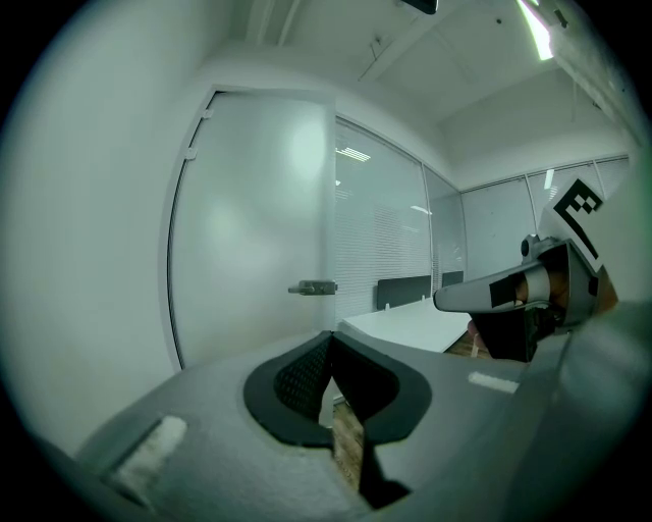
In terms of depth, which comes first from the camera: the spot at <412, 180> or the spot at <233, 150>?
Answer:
I'd say the spot at <233, 150>.
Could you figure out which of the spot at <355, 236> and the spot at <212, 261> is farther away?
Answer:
The spot at <355, 236> is further.
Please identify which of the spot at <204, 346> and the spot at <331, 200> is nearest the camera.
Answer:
The spot at <204, 346> is closer to the camera.
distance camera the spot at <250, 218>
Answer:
Maybe 74.5 cm.
